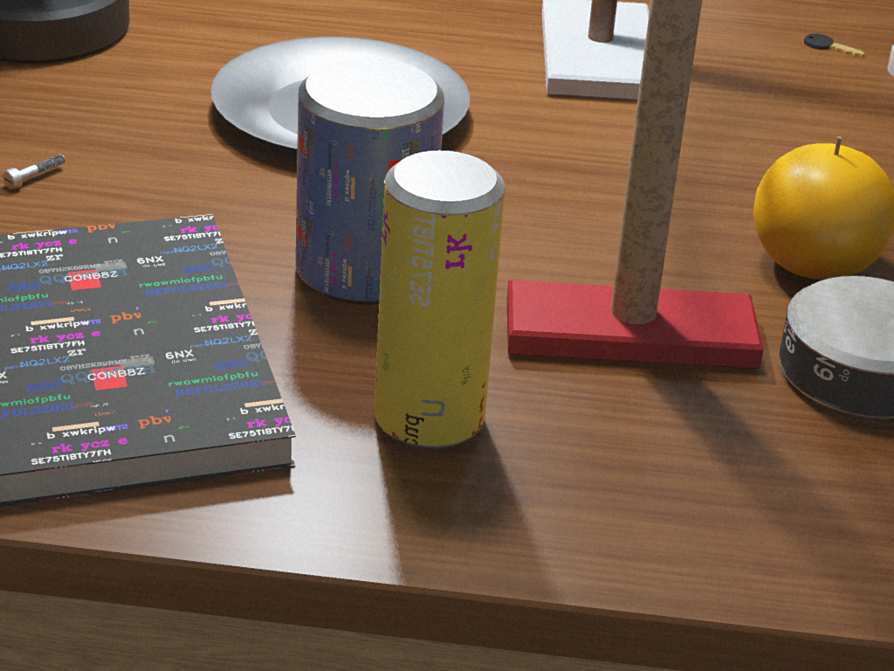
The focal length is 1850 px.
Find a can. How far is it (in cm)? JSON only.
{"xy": [437, 297], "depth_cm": 81.6}
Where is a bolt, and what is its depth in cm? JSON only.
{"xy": [17, 176], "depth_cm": 103.9}
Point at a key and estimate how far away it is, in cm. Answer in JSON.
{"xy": [828, 44], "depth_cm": 126.8}
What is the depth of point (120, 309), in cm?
91.8
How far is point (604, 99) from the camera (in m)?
1.18
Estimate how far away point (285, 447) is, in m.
0.84
